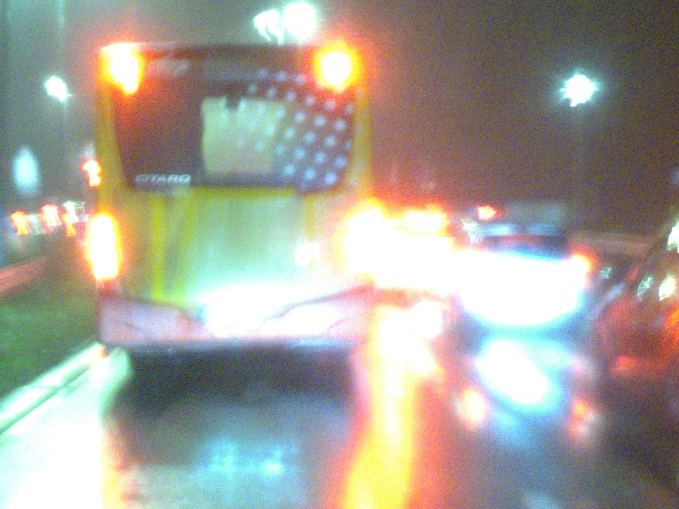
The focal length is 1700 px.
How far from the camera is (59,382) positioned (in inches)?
653

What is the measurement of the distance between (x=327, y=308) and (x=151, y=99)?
2.41 meters

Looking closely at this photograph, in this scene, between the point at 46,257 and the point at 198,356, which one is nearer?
the point at 198,356

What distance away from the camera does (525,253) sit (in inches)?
844

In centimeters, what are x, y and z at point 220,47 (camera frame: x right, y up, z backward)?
(-104, 181, -1496)

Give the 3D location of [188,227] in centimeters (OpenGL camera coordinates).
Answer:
(-133, 23, -1500)

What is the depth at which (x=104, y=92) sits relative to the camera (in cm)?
1494

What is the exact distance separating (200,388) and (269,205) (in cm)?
173

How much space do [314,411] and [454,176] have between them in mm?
54707

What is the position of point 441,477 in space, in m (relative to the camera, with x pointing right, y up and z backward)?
(0.60, -1.29, -9.91)

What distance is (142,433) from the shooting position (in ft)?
49.5

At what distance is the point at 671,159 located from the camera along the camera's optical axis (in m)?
73.2

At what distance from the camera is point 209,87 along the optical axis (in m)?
15.0

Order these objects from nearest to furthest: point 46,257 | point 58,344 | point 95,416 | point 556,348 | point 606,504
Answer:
point 606,504 < point 95,416 < point 58,344 < point 556,348 < point 46,257

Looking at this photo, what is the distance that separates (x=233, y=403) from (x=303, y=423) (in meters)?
0.69

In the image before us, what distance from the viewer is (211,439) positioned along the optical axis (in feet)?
49.2

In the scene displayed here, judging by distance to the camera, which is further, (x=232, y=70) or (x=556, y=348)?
(x=556, y=348)

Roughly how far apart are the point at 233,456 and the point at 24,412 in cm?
214

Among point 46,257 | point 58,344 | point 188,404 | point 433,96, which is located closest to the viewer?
point 188,404

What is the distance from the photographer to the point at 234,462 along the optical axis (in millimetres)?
15035

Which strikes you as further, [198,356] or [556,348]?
[556,348]

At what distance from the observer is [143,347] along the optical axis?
15.1 m

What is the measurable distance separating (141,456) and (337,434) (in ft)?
5.78
